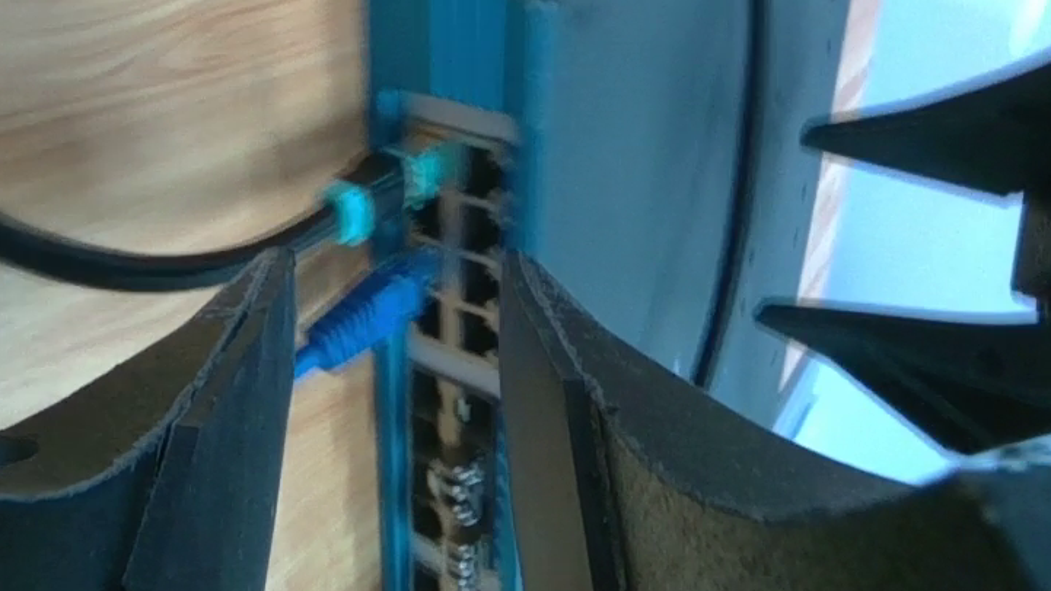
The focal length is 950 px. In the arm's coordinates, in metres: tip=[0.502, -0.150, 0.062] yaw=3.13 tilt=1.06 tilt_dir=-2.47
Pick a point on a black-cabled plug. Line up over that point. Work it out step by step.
Black-cabled plug: at (359, 212)
Where the gripper would land: (197, 212)
Gap right in the picture ≈ 0.021 m
Gap up in the picture ≈ -0.001 m
Picture right, in the arm's axes = (cos(yaw), sin(yaw)) = (cos(3.13), sin(3.13)) = (-1.000, 0.012)
Picture up, in the arm's axes = (-sin(yaw), cos(yaw)) = (-0.012, -1.000)
Move = gap right * picture right + gap up * picture up = 0.021 * (-1.000, 0.012) + (-0.001) * (-0.012, -1.000) = (-0.021, 0.001) m
Goal = tip + move = (0.502, -0.150) + (-0.021, 0.001) = (0.481, -0.149) m
Length of the move = sqrt((-0.021)^2 + 0.001^2) = 0.021 m
Lined up to begin with (within 0.02 m)? 0.021 >= 0.02, so no
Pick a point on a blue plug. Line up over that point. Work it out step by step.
Blue plug: at (359, 323)
Where the gripper would land: (197, 212)
Gap right in the picture ≈ 0.029 m
Gap up in the picture ≈ -0.030 m
Picture right, in the arm's axes = (cos(yaw), sin(yaw)) = (cos(3.13), sin(3.13)) = (-1.000, 0.012)
Picture up, in the arm's axes = (-sin(yaw), cos(yaw)) = (-0.012, -1.000)
Move = gap right * picture right + gap up * picture up = 0.029 * (-1.000, 0.012) + (-0.030) * (-0.012, -1.000) = (-0.029, 0.030) m
Goal = tip + move = (0.502, -0.150) + (-0.029, 0.030) = (0.473, -0.120) m
Length of the move = sqrt((-0.029)^2 + 0.030^2) = 0.042 m
Lined up to begin with (within 0.02 m)? 0.042 >= 0.02, so no
